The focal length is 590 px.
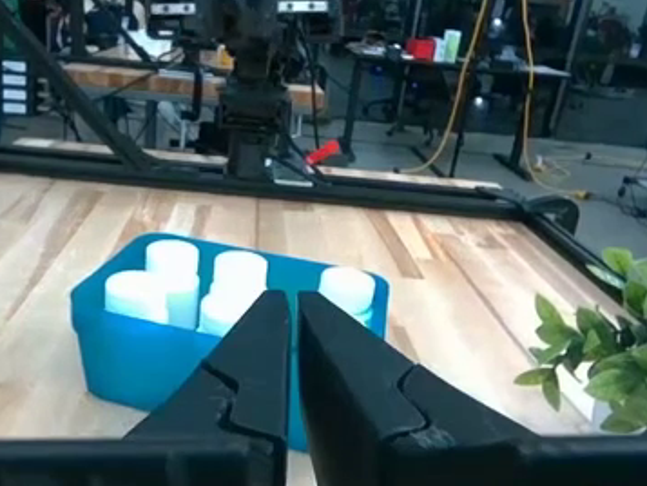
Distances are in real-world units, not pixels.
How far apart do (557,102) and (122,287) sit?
4494 millimetres

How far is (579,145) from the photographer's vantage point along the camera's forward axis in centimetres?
456.9

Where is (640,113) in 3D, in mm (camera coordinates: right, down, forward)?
(2198, -913, 4379)

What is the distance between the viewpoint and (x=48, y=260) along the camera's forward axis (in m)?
0.51

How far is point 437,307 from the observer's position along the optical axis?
0.54 m

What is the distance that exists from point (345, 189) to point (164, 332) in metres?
0.49

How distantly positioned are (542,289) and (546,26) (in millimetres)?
4233

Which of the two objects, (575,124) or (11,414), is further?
(575,124)

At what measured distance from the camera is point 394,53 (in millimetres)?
3553

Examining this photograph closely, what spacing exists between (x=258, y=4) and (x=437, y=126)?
3726 mm

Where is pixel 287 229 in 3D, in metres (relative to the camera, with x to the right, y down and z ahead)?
(-0.043, -0.016, 0.671)

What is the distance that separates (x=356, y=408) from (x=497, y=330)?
1.535 feet

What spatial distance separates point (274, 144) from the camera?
742 millimetres

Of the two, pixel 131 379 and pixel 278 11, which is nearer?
pixel 131 379

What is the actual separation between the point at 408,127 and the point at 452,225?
11.574 ft

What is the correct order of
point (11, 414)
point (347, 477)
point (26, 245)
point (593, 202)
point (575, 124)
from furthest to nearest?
point (575, 124) > point (593, 202) > point (26, 245) > point (11, 414) > point (347, 477)

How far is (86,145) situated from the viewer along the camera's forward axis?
80.0cm

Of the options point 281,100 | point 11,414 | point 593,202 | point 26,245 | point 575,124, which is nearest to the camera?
point 11,414

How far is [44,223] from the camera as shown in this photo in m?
0.58

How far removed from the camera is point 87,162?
0.74m

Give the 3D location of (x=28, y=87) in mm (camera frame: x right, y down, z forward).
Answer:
(-902, -473, 1683)

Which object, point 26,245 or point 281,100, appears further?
point 281,100

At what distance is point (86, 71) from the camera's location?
1.57m
